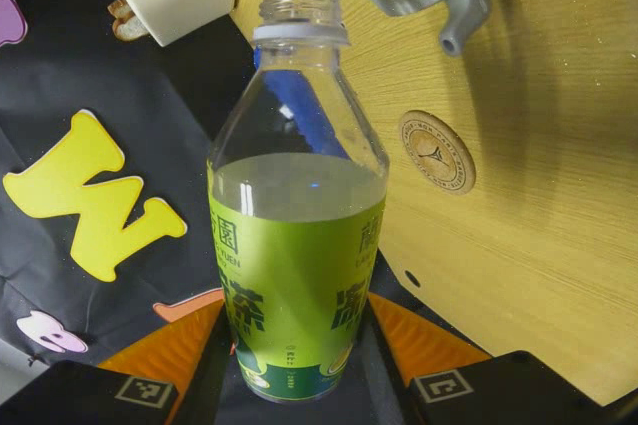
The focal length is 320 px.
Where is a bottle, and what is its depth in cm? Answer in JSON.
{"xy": [296, 166], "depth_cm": 8.4}
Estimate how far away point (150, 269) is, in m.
0.604
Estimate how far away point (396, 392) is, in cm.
6.7
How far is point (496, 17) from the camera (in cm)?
12.9
